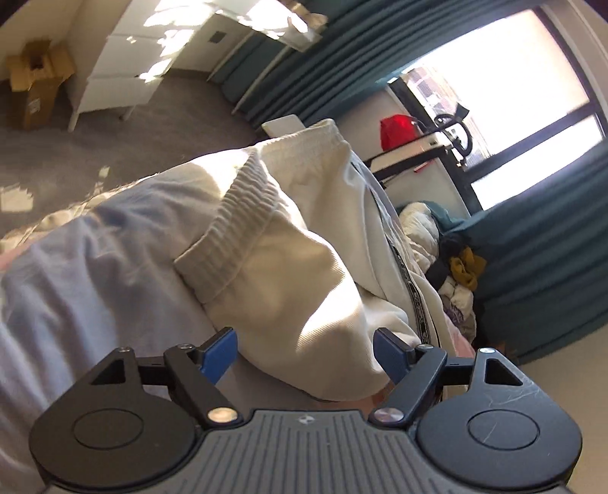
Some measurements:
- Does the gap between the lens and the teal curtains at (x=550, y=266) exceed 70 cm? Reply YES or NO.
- YES
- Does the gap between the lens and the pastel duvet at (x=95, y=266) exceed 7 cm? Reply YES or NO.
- YES
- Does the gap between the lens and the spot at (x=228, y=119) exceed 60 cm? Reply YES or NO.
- YES
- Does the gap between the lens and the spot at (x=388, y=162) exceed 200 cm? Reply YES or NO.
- NO
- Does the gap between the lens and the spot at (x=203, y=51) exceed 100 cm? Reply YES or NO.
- YES
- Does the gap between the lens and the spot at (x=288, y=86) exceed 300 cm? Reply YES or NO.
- NO
